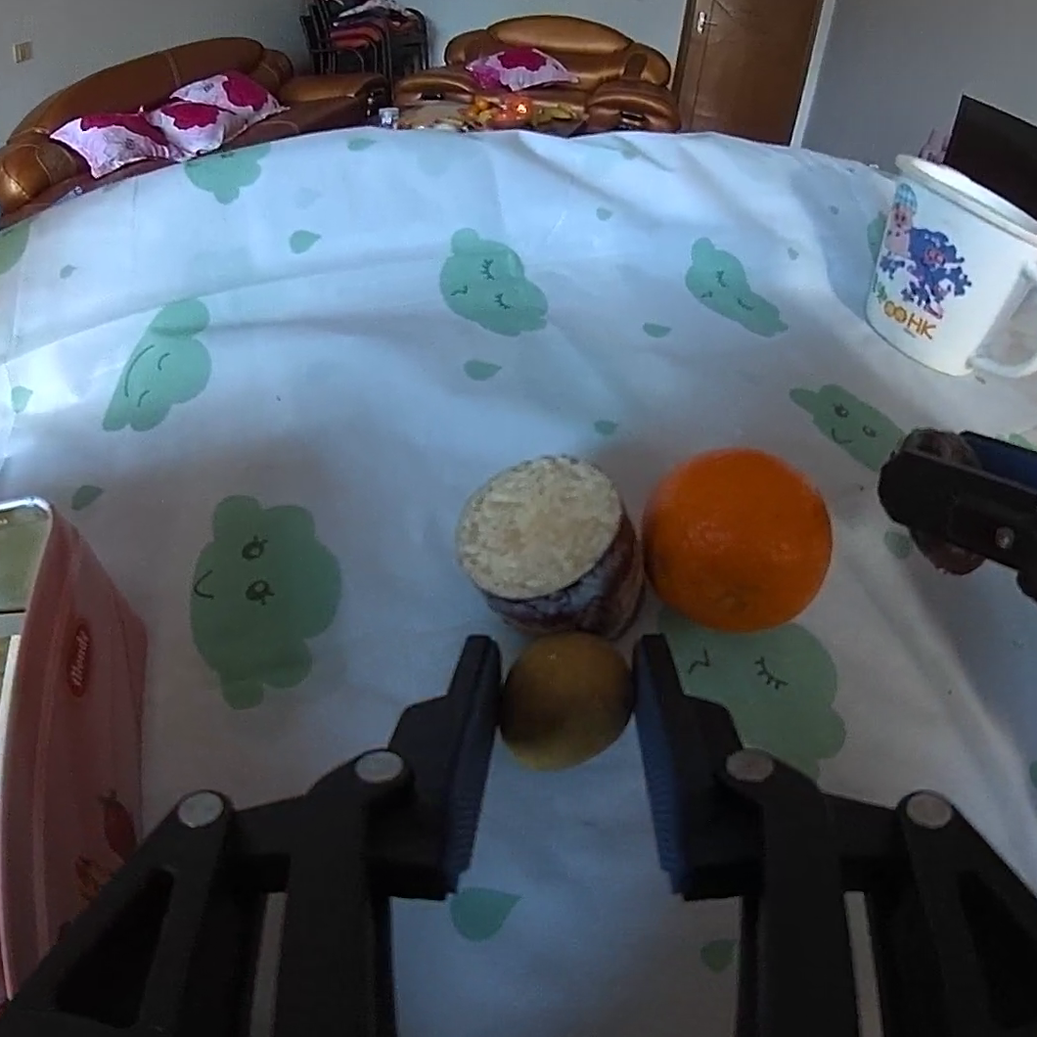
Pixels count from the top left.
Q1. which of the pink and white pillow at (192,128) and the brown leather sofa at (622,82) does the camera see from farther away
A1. The brown leather sofa

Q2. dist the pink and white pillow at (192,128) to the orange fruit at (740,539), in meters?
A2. Roughly 2.580 meters

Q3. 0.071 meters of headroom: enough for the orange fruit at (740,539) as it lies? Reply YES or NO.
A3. YES

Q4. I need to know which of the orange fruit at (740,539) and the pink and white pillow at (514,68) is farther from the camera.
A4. The pink and white pillow

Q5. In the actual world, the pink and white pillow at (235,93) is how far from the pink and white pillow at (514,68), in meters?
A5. Roughly 1.438 meters

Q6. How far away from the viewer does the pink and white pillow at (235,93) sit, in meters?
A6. Roughly 1.918 meters

